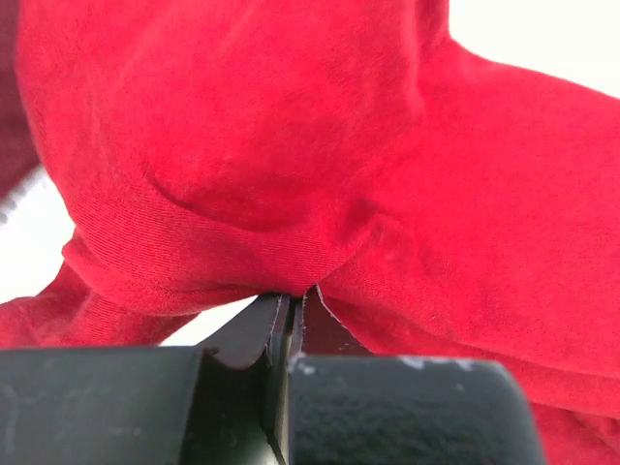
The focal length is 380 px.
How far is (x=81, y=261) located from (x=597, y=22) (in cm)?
27.6

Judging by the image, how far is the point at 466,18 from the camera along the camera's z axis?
0.671ft

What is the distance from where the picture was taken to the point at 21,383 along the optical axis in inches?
1.23

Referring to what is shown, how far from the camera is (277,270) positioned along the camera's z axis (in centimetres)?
11.7

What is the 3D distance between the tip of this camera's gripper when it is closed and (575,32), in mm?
209

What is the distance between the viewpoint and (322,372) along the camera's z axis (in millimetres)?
32

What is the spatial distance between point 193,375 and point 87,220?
90mm

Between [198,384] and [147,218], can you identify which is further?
[147,218]

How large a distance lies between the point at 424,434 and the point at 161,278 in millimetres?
95

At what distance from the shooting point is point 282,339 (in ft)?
0.28

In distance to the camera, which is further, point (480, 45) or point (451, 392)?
point (480, 45)

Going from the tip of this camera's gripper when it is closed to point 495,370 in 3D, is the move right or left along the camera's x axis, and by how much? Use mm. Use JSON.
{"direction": "right", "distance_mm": 21}

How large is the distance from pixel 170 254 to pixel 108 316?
3.6cm

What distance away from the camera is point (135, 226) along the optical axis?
4.13 inches

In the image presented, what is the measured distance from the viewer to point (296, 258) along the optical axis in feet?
0.39

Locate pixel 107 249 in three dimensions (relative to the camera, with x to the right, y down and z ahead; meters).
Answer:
(-0.056, 0.004, 0.106)

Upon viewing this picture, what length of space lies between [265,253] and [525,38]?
198 millimetres

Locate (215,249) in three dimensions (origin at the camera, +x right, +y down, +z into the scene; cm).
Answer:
(-2.7, 0.4, 11.2)

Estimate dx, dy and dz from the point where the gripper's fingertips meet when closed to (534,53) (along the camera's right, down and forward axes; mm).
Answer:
(131, -119, 60)

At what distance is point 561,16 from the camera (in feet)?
0.68

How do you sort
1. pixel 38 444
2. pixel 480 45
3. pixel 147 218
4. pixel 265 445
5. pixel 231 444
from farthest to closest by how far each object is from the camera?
pixel 480 45
pixel 147 218
pixel 265 445
pixel 231 444
pixel 38 444

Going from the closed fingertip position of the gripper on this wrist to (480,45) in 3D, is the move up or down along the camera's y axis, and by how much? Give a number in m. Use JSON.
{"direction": "up", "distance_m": 0.122}

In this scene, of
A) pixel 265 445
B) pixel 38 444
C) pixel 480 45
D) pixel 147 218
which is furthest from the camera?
pixel 480 45

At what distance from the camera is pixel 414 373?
1.25 inches

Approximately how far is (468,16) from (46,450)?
0.25 meters

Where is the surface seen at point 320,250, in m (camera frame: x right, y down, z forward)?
(0.004, 0.004, 0.122)

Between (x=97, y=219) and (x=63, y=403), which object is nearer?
(x=63, y=403)
